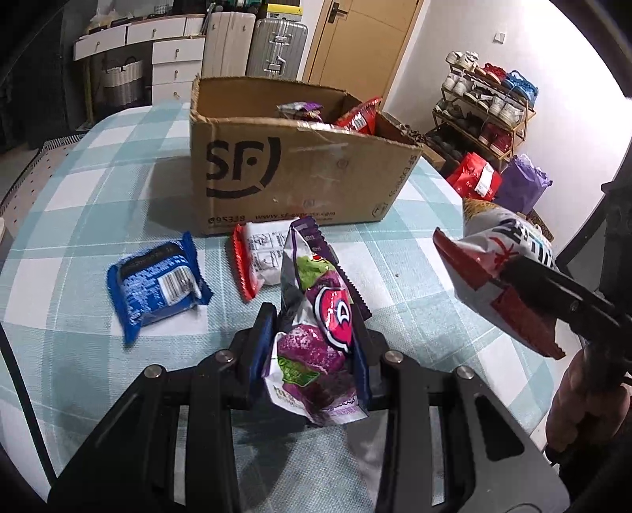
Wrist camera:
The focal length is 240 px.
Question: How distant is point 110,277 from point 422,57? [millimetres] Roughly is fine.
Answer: About 2767 millimetres.

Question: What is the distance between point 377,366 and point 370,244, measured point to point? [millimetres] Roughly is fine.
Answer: About 174 millimetres.

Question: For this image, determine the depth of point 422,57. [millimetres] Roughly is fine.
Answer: About 1673 millimetres.

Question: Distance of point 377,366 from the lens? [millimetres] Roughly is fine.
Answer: About 72 millimetres.

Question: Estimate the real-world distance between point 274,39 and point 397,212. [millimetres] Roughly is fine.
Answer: About 1559 millimetres.

